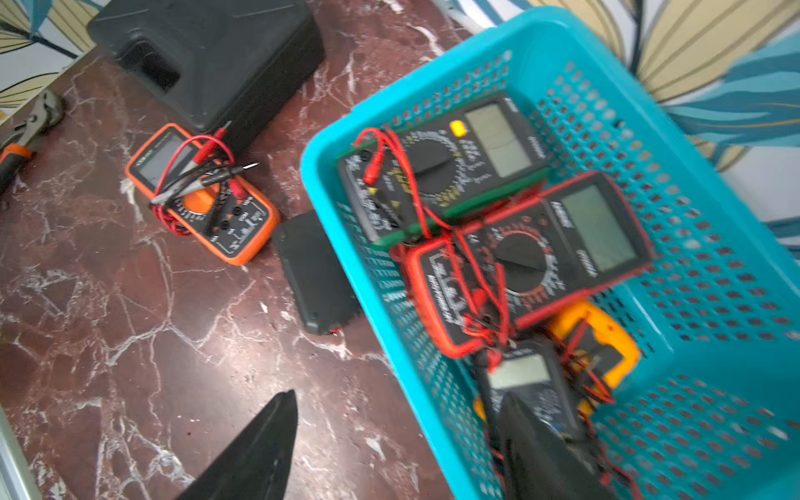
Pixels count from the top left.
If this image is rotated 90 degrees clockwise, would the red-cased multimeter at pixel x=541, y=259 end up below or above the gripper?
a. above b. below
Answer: b.
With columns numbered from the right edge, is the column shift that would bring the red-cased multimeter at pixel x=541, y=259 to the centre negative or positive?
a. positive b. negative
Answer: a.
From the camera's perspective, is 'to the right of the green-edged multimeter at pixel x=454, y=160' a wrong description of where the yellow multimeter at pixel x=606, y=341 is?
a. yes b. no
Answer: b.
